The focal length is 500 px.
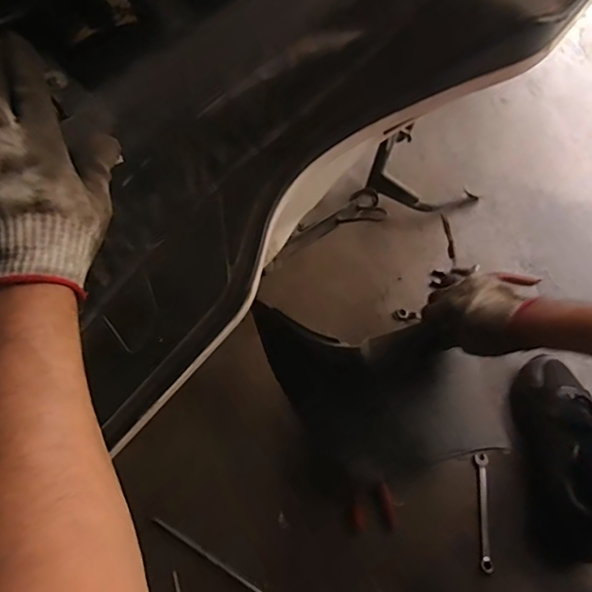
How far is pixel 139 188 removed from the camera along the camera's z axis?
17.44 inches

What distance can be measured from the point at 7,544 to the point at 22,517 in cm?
1.2

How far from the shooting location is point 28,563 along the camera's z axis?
217 mm

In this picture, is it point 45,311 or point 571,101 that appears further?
point 571,101

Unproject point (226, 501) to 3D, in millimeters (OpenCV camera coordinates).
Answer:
(-102, 301, 727)

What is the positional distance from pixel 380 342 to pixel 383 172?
1.328 ft

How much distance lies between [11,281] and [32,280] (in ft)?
0.038

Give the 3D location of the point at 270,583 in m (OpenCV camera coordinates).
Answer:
(-0.035, 0.395, 0.681)

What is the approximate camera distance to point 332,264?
883 millimetres

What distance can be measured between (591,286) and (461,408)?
0.443 meters

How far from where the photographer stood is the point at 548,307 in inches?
19.41

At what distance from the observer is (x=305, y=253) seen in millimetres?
879

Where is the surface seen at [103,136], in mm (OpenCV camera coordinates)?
(-142, -118, 367)

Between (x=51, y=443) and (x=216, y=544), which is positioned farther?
(x=216, y=544)

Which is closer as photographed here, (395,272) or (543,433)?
(543,433)

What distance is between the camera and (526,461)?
73.0 centimetres

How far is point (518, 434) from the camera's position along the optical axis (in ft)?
2.444

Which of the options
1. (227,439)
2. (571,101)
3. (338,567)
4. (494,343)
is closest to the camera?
(494,343)

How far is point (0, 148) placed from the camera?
308 mm

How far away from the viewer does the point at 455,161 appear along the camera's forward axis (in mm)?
1031

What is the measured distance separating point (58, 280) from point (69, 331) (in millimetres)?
35

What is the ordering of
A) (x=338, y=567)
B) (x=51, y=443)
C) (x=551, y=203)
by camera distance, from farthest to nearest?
(x=551, y=203) > (x=338, y=567) > (x=51, y=443)

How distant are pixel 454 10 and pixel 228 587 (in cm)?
74.2
